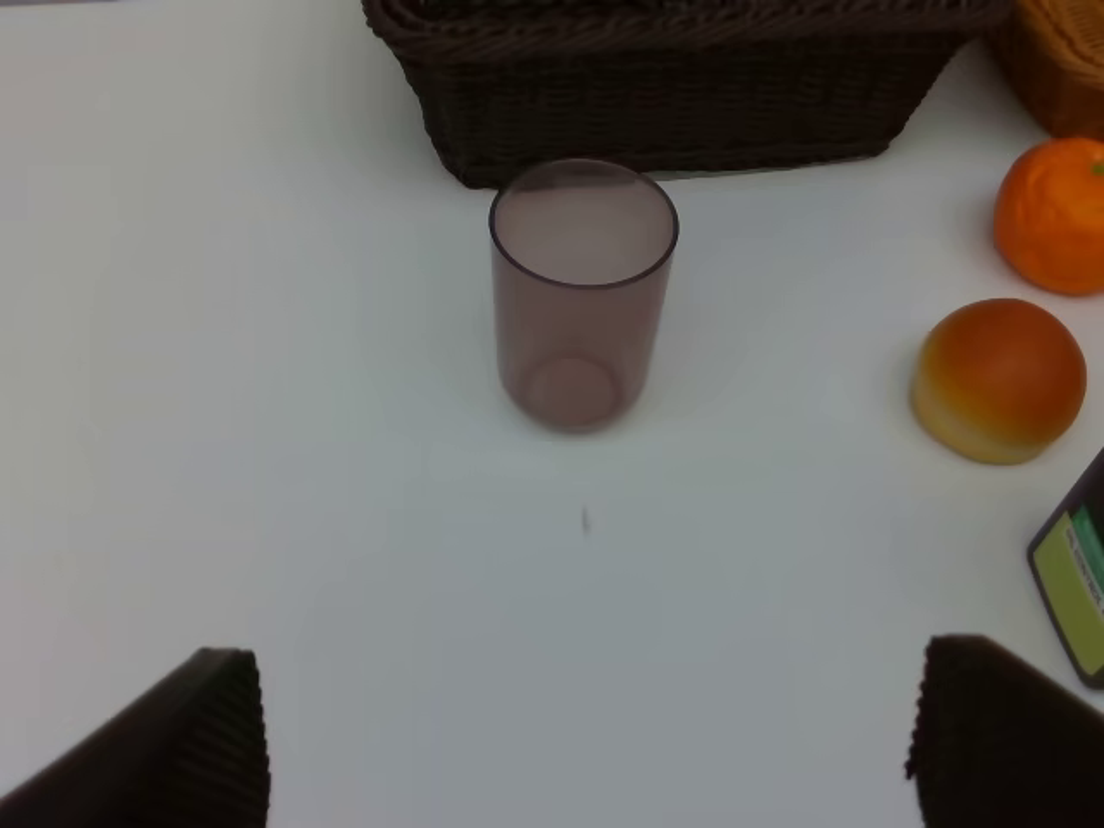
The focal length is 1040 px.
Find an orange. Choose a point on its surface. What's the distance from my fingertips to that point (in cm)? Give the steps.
Where the fingertips would meet: pixel (589, 676), depth ≈ 12.4 cm
Orange: pixel (1047, 223), depth ≈ 47.2 cm
Forward = object depth − fingertip depth = 47.2 − 12.4 = 34.8 cm
Right of the fingertips ≈ 21.4 cm
Down from the fingertips ≈ -11.9 cm
Straight-line distance = √(forward² + right² + down²) = √(34.8² + 21.4² + (-11.9)²) = 42.6 cm
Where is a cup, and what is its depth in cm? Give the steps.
Pixel: (583, 232)
Opposite edges: (584, 159), (584, 430)
Size in pixels = 430 − 159 = 271 px
Real size ≈ 10.7 cm
Depth = focal length × real size ÷ size in pixels = 1040 × 10.7 ÷ 271 = 41.1 cm
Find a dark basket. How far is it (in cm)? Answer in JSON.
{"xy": [642, 85], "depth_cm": 47.4}
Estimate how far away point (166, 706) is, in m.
0.103
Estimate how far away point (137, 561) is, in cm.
39.0
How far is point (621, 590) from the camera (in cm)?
39.1
